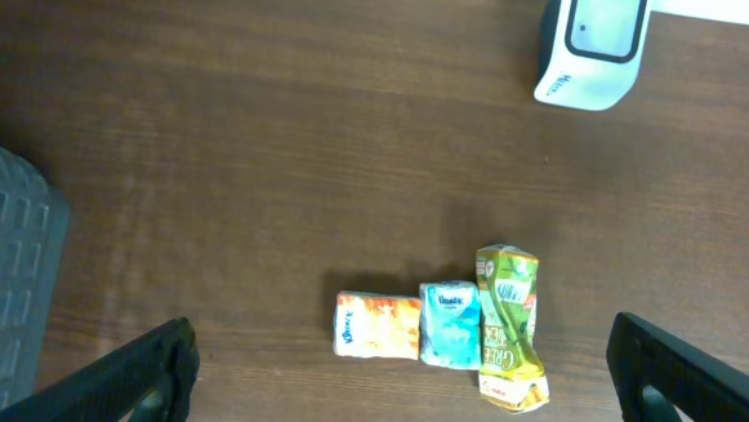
### How far left or right, up or down, and forward or back must the fingertips move to reach the green packet @ <512, 372> (inches)?
right by 3.5 in, then down by 8.6 in, then forward by 6.9 in

### Does the small teal packet @ <451, 307> lie left or right of the jaws?
right

### How far forward must the end effector still travel before its fingertips draw even with the small teal packet @ <451, 307> (inches)?
about 8.5 in

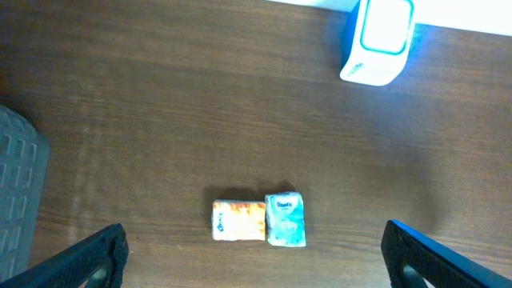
### Does the small teal packet @ <285, 204> lie left or right of the jaws?
right

### How far forward must the end effector still travel before its fingertips draw even with the small teal packet @ <285, 204> (inches)?
about 8.8 in

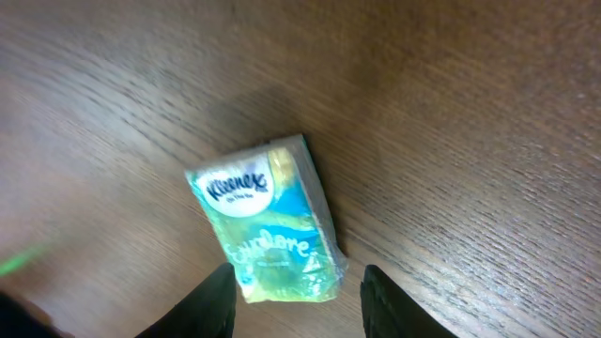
### Does the packet @ <257, 191> lie left or right of the jaws?
left

### How far forward must the end effector still travel before its fingertips draw even with the packet @ <257, 191> (inches)?
about 1.5 in

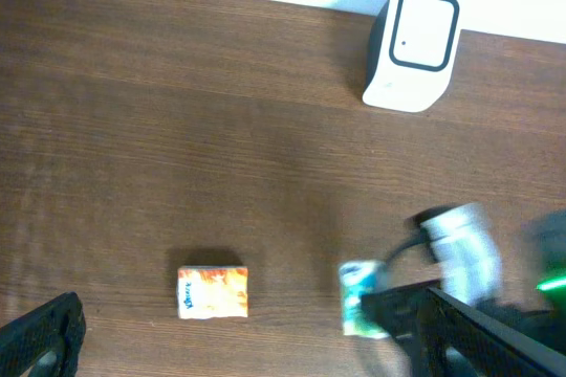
### Does the small orange packet @ <212, 292> lie left or right of the jaws?
left

### How far forward must the end effector still travel before its fingertips draw even with the small orange packet @ <212, 292> (inches)?
about 8.0 in

